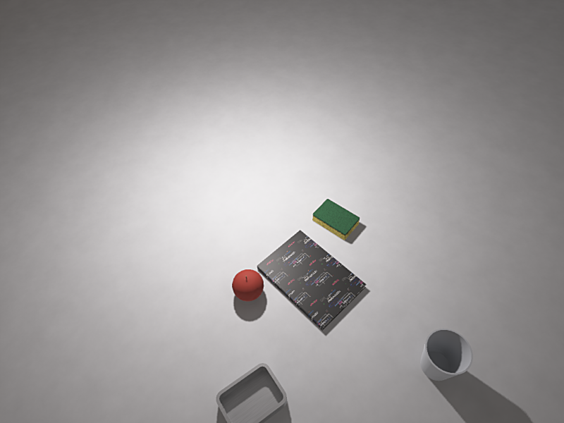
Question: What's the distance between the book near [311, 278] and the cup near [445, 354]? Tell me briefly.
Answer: ~330 mm

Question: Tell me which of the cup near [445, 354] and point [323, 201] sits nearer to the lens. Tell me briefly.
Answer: The cup near [445, 354], I think.

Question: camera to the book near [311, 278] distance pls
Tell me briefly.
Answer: Roughly 964 mm from the viewpoint.

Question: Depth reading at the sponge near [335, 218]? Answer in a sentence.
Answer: Its depth is about 1049 mm.

